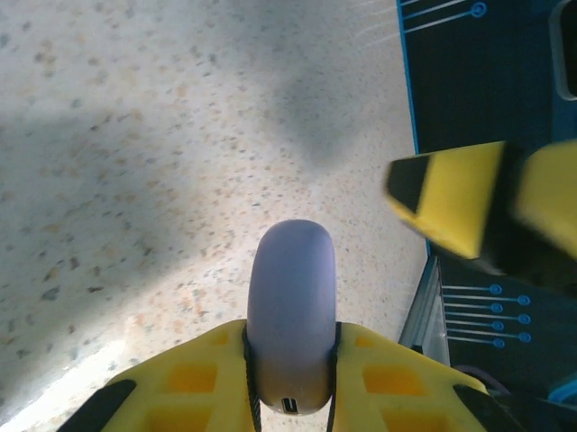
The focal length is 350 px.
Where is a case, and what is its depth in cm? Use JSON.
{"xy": [290, 306], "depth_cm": 7.2}
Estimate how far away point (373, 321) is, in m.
0.314
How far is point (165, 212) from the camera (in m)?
0.127
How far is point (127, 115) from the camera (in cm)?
11.5
